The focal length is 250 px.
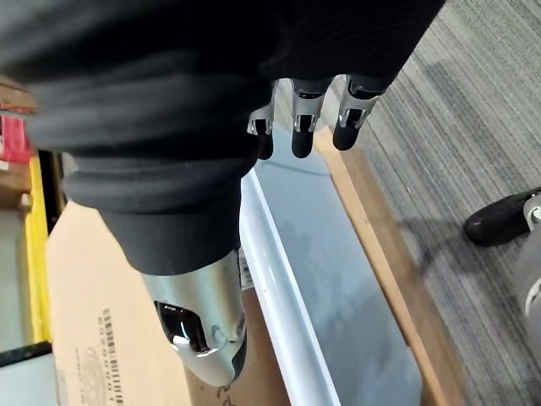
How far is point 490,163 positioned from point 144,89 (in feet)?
2.066

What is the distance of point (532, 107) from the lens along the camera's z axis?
447 millimetres

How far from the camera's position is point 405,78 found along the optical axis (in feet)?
1.879

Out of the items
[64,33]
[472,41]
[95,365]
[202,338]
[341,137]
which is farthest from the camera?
[472,41]

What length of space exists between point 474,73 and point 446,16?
0.144 metres

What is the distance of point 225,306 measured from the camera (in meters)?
0.073

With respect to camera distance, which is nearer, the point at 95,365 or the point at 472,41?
the point at 95,365

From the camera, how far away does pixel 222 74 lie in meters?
0.045

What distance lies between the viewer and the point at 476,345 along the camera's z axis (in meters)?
0.475

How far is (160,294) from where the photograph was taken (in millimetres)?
64

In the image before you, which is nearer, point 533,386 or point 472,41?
point 533,386

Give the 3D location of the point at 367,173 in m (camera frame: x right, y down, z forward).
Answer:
(0.231, -0.089, 0.570)

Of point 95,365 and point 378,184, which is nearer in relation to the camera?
point 95,365

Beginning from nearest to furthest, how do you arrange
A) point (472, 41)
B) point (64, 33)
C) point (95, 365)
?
1. point (64, 33)
2. point (95, 365)
3. point (472, 41)

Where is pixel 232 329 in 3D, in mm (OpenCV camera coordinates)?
(-10, 37, 81)

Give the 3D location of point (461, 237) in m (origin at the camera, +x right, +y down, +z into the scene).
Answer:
(0.386, 0.046, 0.501)

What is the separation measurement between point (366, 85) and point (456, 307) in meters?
0.567

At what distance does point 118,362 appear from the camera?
0.651ft

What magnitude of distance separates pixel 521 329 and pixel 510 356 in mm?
53

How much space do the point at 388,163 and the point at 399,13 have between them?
0.585 m

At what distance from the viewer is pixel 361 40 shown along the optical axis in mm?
66

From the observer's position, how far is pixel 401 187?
0.567 meters

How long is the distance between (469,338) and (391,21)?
62.0cm
